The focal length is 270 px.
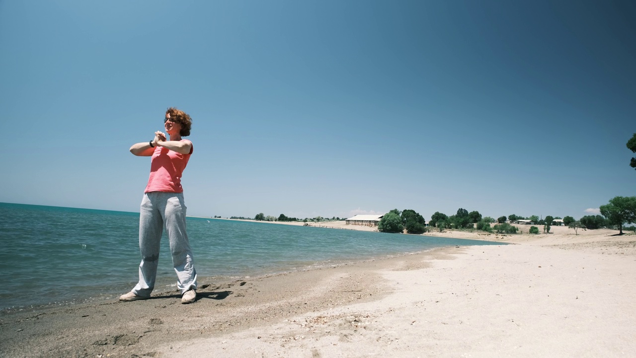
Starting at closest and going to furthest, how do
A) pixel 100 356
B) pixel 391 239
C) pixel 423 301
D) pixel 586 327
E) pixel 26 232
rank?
pixel 100 356 < pixel 586 327 < pixel 423 301 < pixel 26 232 < pixel 391 239

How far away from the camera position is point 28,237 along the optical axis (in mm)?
13180

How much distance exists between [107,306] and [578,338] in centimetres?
586

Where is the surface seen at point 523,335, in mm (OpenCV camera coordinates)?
(2143, 1631, 2830)

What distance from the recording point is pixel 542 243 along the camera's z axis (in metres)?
35.2

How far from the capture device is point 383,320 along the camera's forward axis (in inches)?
133

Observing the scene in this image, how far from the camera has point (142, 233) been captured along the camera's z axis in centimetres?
431

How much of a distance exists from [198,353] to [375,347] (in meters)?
1.63

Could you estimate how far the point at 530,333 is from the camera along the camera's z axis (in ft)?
9.44

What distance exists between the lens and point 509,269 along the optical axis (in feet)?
28.3

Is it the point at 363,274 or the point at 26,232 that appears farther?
the point at 26,232

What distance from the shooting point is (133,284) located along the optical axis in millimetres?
6211

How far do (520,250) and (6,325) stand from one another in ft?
76.4

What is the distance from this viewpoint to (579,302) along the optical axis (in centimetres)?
407

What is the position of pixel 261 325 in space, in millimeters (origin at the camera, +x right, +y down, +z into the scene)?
(-691, 1776, 3301)

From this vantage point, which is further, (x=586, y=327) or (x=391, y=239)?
(x=391, y=239)

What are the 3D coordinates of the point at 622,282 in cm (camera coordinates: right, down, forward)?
(646, 219, 577)

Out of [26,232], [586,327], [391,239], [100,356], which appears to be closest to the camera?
[100,356]

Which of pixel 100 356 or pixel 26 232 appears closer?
pixel 100 356

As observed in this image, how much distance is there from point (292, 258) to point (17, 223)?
85.8ft

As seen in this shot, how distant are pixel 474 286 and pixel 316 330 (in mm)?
4251

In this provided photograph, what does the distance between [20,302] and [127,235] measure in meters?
16.7

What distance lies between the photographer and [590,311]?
11.9 feet
